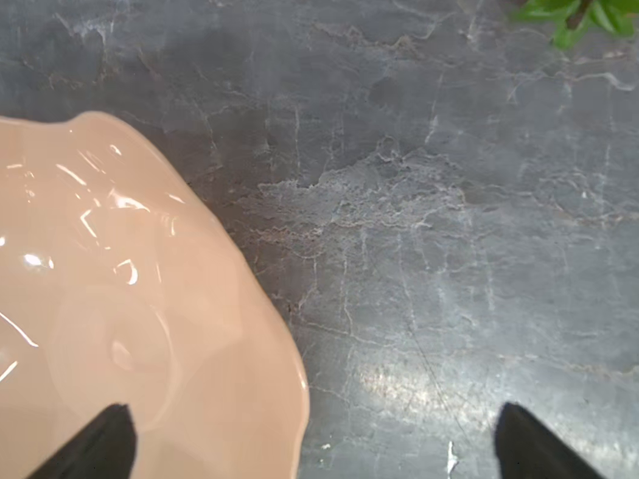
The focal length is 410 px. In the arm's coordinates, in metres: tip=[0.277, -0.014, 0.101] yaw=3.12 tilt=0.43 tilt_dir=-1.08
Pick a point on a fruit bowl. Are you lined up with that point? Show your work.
Fruit bowl: at (38, 288)
Going straight down, the gripper lands at: (359, 281)
Offset right in the image ≈ -0.177 m
Offset up in the image ≈ -0.012 m
Image right, in the arm's axes = (cos(yaw), sin(yaw)) = (cos(3.12), sin(3.12)) = (-1.000, 0.022)
Image up, in the arm's axes = (-sin(yaw), cos(yaw)) = (-0.022, -1.000)
Move = offset right * image right + offset up * image up = -0.177 * (-1.000, 0.022) + (-0.012) * (-0.022, -1.000) = (0.177, 0.008) m
New position = tip + move = (0.277, -0.014) + (0.177, 0.008) = (0.454, -0.006) m
Distance to move = sqrt(0.177^2 + 0.008^2) = 0.177 m
Lined up (within 0.02 m)? 0.177 >= 0.02, so no
